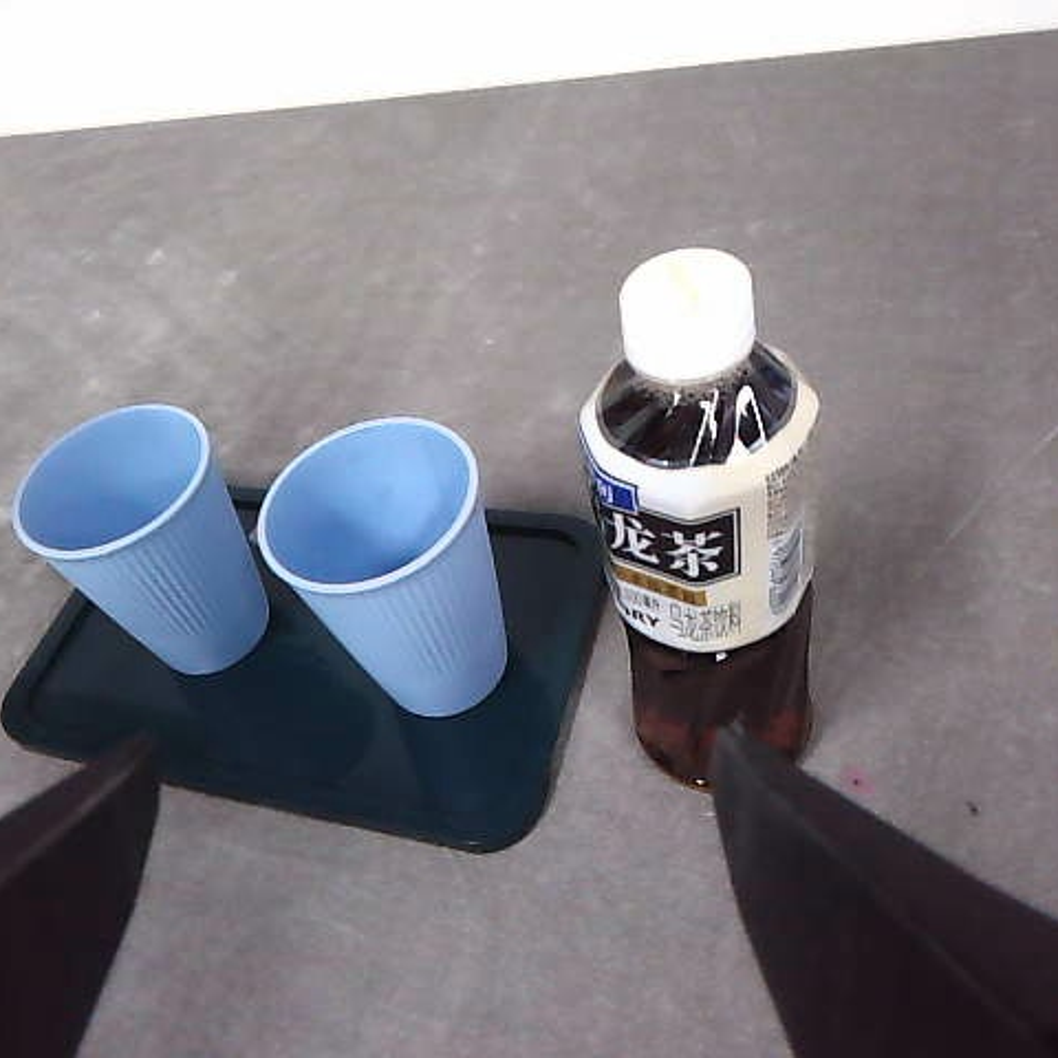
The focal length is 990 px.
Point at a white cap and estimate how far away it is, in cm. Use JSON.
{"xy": [688, 298], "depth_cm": 23.0}
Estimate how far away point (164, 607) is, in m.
0.404
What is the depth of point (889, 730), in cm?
36.4
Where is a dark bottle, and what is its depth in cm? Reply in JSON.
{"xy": [697, 424], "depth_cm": 24.3}
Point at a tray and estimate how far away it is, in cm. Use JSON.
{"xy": [292, 728], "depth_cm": 42.2}
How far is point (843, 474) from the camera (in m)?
0.442
